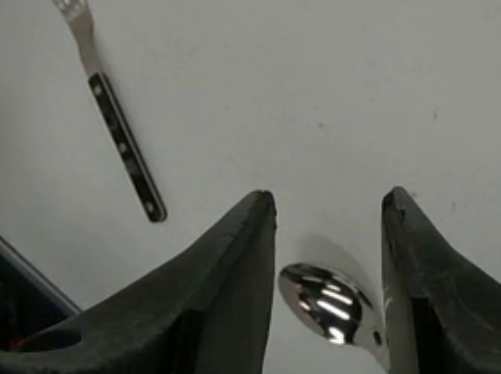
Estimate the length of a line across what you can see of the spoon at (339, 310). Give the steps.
Actual span ≈ 3.6 cm
Edges: (325, 339), (354, 282)
Apparent span = √((354 - 325)² + (339 - 282)²) = 64 px
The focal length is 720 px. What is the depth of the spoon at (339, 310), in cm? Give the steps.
Distance = focal length × actual span / apparent span = 720 × 3.6 / 64 = 40.5 cm
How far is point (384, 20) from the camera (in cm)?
39.9
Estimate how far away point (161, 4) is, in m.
0.48
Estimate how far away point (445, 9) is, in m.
0.38
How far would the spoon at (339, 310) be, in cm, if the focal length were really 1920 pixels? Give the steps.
Distance = focal length × actual span / apparent span = 1920 × 3.6 / 64 = 108.0 cm
